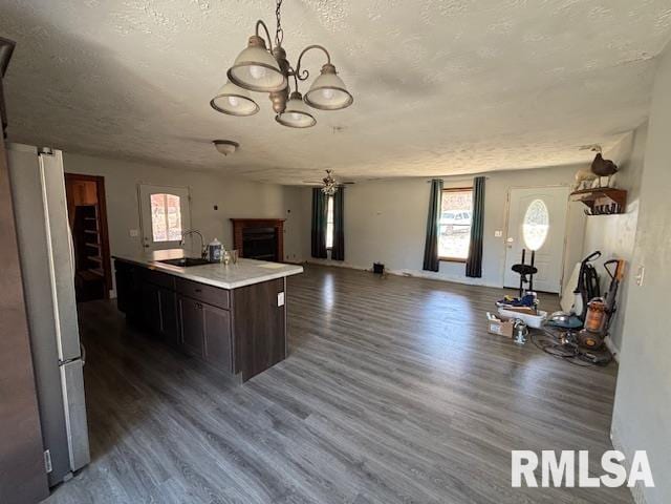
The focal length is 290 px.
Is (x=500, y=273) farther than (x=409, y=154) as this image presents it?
Yes

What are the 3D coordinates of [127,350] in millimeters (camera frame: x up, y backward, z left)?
(-1052, -3109, 2234)

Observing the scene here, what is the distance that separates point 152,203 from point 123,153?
4.12 feet

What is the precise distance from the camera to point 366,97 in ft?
7.45

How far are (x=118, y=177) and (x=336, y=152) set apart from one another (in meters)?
3.85

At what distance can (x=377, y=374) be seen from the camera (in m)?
2.72

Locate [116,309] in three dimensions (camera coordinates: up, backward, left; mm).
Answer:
(-886, -4492, 3390)

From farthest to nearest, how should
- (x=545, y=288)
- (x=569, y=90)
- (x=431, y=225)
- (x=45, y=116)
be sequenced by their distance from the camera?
1. (x=431, y=225)
2. (x=545, y=288)
3. (x=45, y=116)
4. (x=569, y=90)

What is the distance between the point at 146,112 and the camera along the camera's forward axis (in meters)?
2.67

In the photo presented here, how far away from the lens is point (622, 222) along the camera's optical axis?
318 centimetres

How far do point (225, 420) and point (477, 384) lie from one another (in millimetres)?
2091

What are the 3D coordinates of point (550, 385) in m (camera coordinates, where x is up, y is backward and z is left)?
(-1.17, -2.54, -1.89)

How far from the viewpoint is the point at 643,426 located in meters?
1.52

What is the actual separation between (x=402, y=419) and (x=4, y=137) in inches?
111

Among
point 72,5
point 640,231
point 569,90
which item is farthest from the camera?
point 569,90

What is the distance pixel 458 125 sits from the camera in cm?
293

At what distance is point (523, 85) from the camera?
6.74 ft

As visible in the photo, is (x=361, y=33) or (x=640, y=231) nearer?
(x=361, y=33)

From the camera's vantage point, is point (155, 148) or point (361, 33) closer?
point (361, 33)

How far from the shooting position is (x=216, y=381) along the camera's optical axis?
2566 millimetres

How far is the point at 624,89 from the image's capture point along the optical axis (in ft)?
6.95

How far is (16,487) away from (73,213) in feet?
19.8

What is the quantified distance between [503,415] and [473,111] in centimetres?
248
